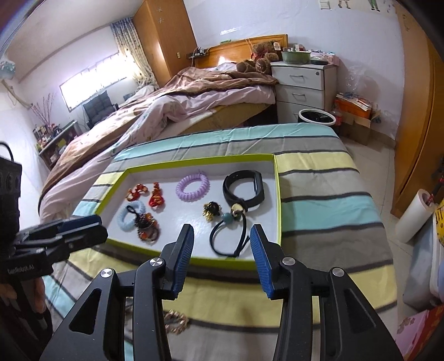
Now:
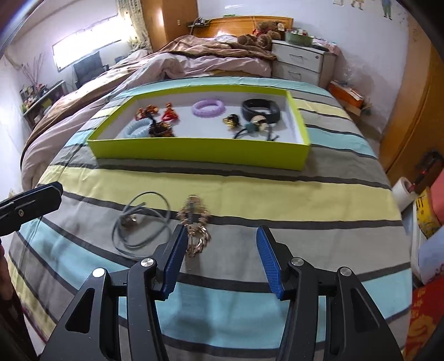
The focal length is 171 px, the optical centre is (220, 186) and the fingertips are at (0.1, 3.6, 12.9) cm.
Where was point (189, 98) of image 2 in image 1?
[176, 172]
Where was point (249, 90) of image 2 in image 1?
[234, 159]
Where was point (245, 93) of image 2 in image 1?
[229, 163]
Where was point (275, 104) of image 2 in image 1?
[261, 176]
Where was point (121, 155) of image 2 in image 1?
[116, 245]
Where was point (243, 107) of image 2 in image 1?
[225, 187]
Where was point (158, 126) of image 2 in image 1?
[142, 220]
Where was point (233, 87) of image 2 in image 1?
[217, 158]
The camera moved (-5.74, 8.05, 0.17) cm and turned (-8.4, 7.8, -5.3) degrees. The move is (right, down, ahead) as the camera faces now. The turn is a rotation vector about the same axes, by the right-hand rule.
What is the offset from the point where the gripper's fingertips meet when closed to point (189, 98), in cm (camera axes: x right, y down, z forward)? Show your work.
Same point in image 1: (176, 172)
Lens distortion: too large to triangulate
Depth by eye ≈ 26.5 cm
Right of the camera ≈ -5.5 cm
Down from the camera ≈ -15.3 cm
Offset = (right, down, depth) − fingertips = (-5.5, -15.3, 26.5) − (0.1, 3.6, 12.9) = (-5.6, -18.9, 13.6) cm
Between the fingers? no
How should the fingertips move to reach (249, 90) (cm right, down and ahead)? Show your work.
Same point in image 1: (234, 159)
Lens distortion: too large to triangulate
Depth by eye ≈ 24.1 cm
Right of the camera ≈ 4.7 cm
Down from the camera ≈ -15.5 cm
Offset = (right, down, depth) − fingertips = (4.7, -15.5, 24.1) − (0.1, 3.6, 12.9) = (4.6, -19.1, 11.2) cm
Between the fingers? no
